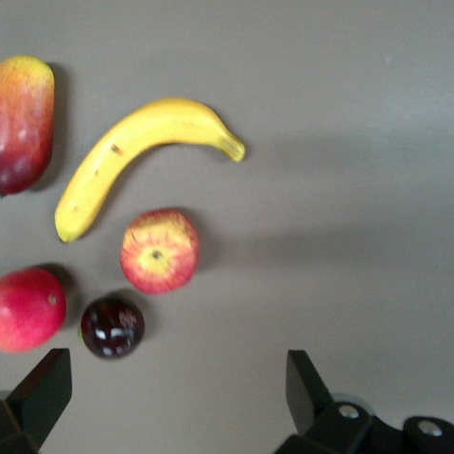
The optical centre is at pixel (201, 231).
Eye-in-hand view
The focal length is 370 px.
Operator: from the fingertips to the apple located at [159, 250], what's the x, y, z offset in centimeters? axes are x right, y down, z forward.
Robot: (-2.5, -4.6, 13.9)
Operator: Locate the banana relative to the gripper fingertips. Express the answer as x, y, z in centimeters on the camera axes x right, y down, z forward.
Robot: (-1.6, -15.5, 14.3)
